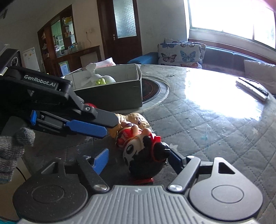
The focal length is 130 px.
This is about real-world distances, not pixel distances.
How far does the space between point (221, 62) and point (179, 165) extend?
189.9cm

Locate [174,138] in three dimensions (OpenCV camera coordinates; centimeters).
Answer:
(6.4, 3.3, 21.4)

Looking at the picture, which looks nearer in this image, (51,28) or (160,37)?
(160,37)

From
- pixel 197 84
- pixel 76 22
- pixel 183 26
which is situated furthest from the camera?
pixel 76 22

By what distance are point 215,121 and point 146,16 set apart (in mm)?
2127

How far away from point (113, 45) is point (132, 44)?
1.471 feet

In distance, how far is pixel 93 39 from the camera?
219.8cm

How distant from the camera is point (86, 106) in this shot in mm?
129

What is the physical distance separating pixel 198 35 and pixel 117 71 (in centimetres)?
227.7

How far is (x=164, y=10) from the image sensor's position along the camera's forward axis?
1404 millimetres

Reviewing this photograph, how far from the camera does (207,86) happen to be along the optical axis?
375mm

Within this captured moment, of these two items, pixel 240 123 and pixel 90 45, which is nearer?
pixel 240 123

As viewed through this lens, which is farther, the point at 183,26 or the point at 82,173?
the point at 183,26

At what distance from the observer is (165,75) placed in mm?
483

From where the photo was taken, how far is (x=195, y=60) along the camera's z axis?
1.355 meters

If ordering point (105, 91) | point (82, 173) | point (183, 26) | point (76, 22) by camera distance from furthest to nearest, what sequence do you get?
point (76, 22), point (183, 26), point (105, 91), point (82, 173)

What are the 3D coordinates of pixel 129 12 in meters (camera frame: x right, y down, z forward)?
(-0.169, -2.083, 1.853)

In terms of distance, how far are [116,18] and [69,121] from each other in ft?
9.214

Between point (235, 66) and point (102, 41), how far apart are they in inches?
95.08

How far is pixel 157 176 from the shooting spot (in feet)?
0.528

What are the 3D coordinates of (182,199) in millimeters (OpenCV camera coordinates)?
(20, 36, 47)

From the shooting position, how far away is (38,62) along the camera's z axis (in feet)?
10.013

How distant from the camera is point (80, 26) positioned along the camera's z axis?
208.8cm
